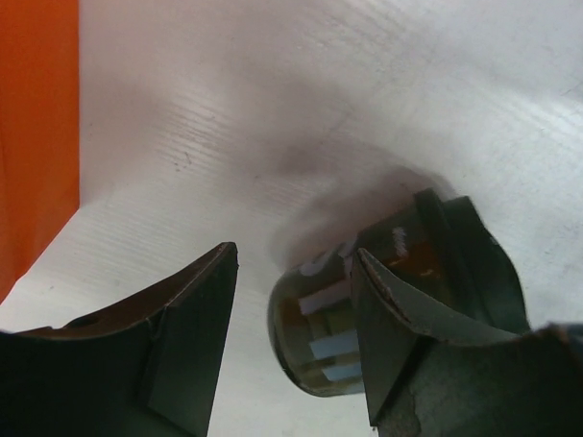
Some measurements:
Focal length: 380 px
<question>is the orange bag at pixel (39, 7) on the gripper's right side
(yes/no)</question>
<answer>No.</answer>
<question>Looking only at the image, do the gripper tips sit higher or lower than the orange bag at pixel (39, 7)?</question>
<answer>Lower.</answer>
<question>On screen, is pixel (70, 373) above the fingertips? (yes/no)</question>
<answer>No.</answer>
